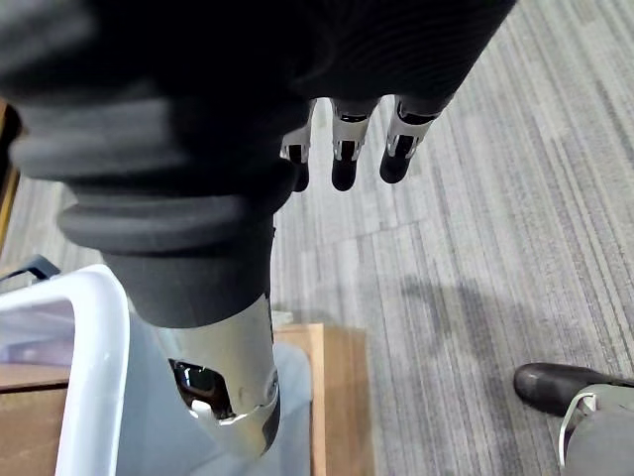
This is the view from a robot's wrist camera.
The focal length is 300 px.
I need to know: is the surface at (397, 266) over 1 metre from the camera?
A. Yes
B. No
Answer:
B.
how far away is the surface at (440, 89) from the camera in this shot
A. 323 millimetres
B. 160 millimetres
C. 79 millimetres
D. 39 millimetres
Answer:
C.
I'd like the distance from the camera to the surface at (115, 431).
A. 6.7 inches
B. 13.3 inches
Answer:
A.
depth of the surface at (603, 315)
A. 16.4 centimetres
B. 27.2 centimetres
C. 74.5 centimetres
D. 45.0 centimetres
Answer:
D.
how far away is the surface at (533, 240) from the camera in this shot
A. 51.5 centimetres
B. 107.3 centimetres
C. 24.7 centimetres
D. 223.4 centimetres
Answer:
A.
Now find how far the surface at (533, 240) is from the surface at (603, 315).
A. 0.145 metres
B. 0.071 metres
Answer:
A.
